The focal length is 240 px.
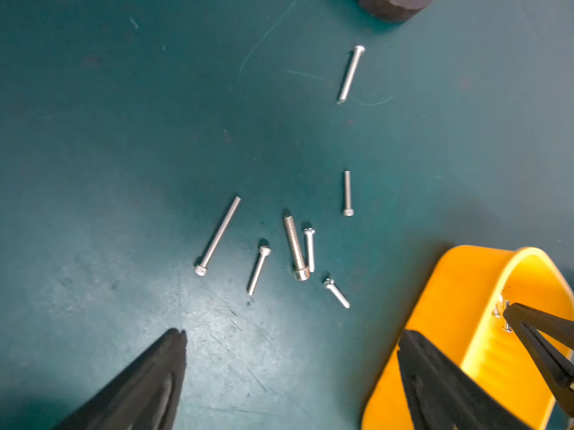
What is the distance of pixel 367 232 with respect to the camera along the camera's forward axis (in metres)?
0.211

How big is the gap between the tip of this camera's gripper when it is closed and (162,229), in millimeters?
108

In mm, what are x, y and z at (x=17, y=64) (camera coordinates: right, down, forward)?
(-138, -73, 126)

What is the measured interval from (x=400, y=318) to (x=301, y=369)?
0.349 ft

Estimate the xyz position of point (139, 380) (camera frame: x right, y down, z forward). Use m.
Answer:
(-0.043, 0.045, 0.072)

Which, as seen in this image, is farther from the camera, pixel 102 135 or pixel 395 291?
pixel 395 291

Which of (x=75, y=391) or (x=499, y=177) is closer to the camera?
(x=75, y=391)

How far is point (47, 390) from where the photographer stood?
0.144 meters

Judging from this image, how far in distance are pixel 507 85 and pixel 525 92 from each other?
36 millimetres

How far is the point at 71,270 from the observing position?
0.142 metres

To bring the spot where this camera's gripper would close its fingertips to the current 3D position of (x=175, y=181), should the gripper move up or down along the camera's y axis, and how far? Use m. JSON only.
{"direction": "up", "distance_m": 0.068}

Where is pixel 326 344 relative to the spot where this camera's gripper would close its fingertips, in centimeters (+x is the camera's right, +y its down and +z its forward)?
(3.1, 5.5, 11.0)

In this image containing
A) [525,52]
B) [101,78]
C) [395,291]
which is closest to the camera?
[101,78]

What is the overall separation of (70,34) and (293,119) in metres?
0.133

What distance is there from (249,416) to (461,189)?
0.913 ft

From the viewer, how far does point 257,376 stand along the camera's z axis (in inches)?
7.37

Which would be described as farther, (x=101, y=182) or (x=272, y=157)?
(x=272, y=157)

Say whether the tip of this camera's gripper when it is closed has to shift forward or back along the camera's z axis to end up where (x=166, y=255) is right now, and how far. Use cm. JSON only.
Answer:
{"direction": "forward", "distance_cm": 6.2}

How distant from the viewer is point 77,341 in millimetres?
146

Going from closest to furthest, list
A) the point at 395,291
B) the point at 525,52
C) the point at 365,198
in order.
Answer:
the point at 365,198 → the point at 395,291 → the point at 525,52

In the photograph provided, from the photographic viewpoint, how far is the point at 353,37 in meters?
0.189

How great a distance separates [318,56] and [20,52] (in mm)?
174

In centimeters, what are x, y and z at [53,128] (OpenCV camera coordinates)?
(-12.6, -4.4, 13.3)

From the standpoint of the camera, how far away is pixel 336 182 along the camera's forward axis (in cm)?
19.6

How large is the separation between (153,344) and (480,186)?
318 mm

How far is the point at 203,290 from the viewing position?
6.59 inches

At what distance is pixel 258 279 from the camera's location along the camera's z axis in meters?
0.180
